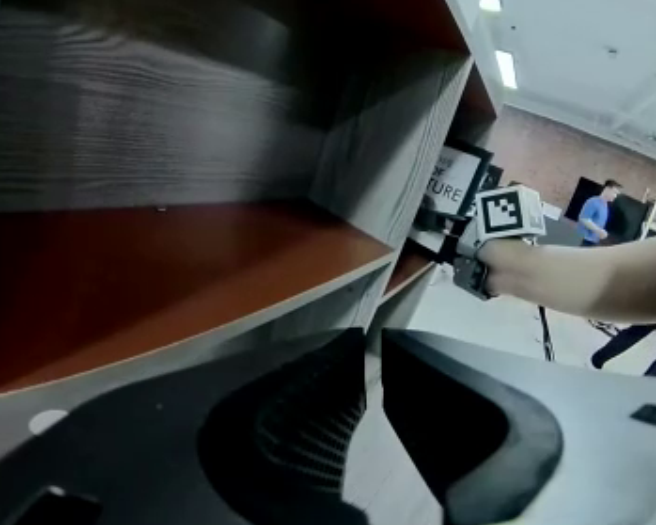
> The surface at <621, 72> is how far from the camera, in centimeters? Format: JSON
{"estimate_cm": 164.1}
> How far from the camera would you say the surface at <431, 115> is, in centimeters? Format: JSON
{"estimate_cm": 22.6}
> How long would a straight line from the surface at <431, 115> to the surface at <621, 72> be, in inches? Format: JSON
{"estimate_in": 151.8}
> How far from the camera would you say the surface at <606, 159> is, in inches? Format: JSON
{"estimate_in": 111.9}
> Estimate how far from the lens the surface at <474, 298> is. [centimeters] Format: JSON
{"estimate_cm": 264.6}
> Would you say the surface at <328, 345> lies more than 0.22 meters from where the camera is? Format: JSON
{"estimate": false}
